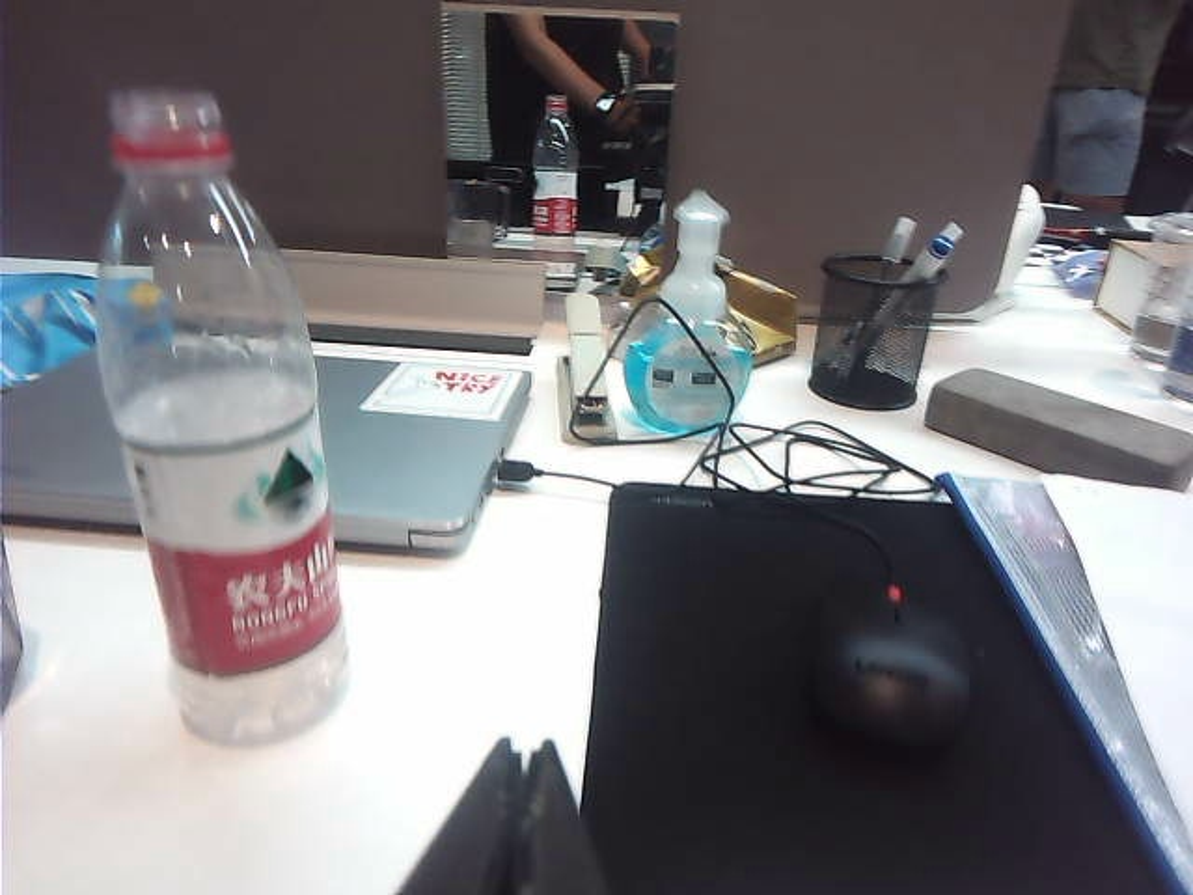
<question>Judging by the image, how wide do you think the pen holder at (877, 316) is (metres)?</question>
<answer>approx. 0.079 metres</answer>
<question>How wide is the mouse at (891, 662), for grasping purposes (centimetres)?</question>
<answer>approx. 5.9 centimetres</answer>
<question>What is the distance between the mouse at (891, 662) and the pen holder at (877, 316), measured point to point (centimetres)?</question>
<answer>approx. 35.6 centimetres</answer>
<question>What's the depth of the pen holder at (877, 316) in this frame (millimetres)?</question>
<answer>approx. 625 millimetres</answer>
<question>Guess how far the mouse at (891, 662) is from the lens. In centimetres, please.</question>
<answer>approx. 33.0 centimetres</answer>
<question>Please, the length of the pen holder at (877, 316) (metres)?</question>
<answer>approx. 0.119 metres</answer>
